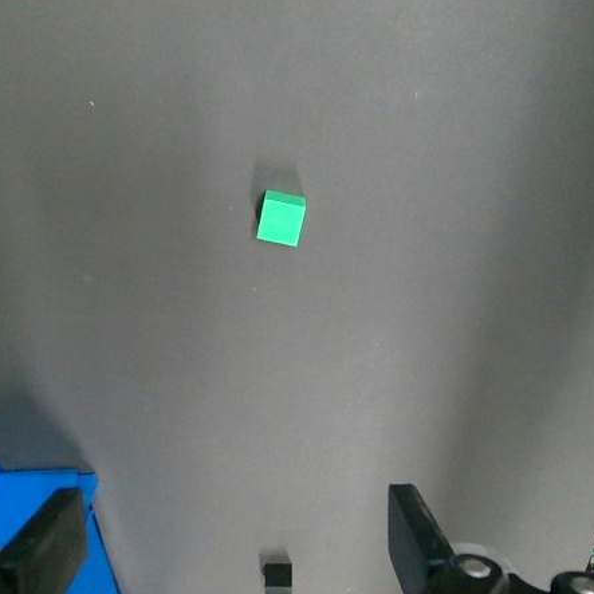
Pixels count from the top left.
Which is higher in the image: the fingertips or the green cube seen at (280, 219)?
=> The green cube seen at (280, 219).
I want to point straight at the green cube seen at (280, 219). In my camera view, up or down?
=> Up.
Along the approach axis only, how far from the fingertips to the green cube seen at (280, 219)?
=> 28.1 cm.
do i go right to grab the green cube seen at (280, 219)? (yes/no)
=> Yes.
